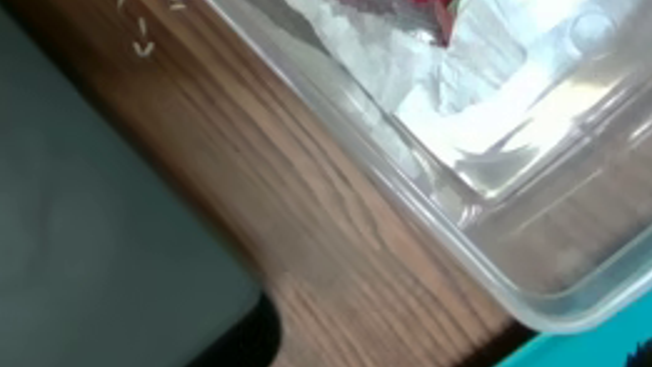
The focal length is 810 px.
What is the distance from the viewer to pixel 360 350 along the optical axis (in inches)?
14.70

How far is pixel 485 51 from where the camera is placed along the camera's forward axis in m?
0.321

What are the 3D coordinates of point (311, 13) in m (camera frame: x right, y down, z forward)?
(-0.005, -0.059, 0.278)

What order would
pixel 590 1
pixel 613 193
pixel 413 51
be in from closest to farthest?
1. pixel 413 51
2. pixel 590 1
3. pixel 613 193

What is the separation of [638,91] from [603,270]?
10.3 cm

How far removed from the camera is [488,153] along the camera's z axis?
0.347 meters

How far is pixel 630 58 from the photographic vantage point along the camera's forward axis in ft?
1.111

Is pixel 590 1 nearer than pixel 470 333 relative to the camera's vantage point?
Yes

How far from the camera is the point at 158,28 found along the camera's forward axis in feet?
1.097

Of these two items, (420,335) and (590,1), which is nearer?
(590,1)

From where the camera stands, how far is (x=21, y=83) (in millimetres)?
337

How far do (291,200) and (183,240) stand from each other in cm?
5.0

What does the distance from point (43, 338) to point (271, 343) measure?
103 millimetres

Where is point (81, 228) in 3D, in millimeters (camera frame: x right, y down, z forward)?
(-108, 20, 354)

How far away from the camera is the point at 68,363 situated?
0.369 metres

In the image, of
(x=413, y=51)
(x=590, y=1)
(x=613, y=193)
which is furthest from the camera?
(x=613, y=193)

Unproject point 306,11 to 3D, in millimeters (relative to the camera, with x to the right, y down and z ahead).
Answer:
(-7, -60, 277)

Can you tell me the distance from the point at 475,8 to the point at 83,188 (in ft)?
0.596

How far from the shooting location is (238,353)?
369 millimetres

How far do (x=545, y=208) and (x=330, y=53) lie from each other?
0.386 ft

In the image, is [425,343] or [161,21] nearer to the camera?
[161,21]

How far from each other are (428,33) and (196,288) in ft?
0.509

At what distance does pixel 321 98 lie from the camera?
0.948 feet
